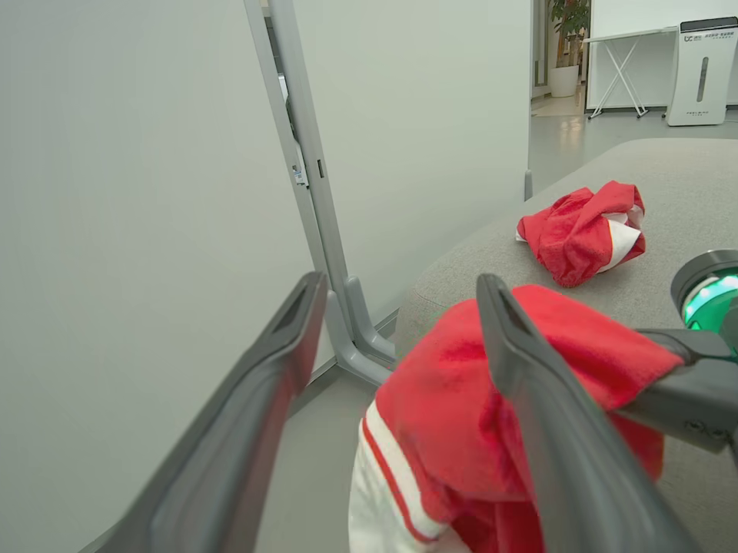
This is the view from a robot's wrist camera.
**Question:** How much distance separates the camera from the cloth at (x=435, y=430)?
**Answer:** It's about 13.2 cm away.

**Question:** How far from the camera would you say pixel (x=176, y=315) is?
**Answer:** The camera is 59.1 cm from pixel (x=176, y=315).

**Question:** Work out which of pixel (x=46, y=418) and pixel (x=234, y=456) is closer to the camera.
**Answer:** Looks like pixel (x=234, y=456).

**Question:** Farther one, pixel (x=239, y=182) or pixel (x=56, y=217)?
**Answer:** My answer is pixel (x=239, y=182).

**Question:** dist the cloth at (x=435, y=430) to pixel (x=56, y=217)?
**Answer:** Close to 53.6 cm.

